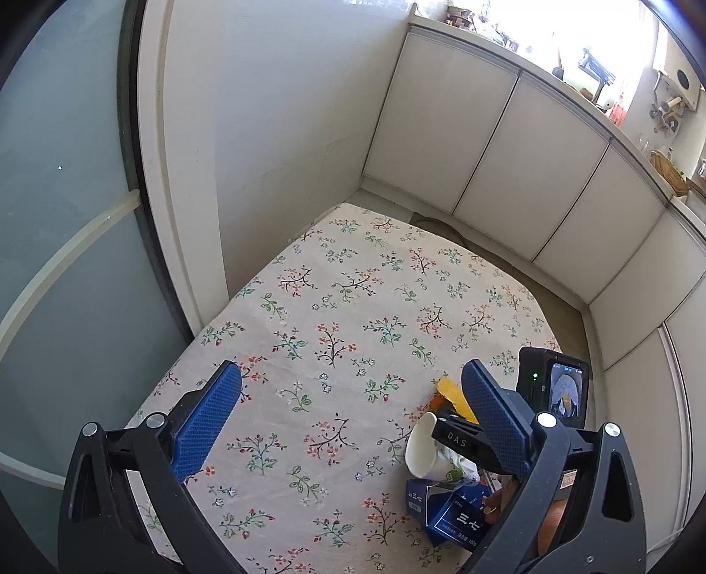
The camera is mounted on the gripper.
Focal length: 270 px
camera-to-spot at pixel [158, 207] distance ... 6.6 inches
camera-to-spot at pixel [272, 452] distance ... 8.9 inches
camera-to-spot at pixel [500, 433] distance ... 2.8 inches
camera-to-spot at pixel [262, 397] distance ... 10.3 inches
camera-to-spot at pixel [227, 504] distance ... 7.0 inches
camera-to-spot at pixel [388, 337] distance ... 13.8 inches
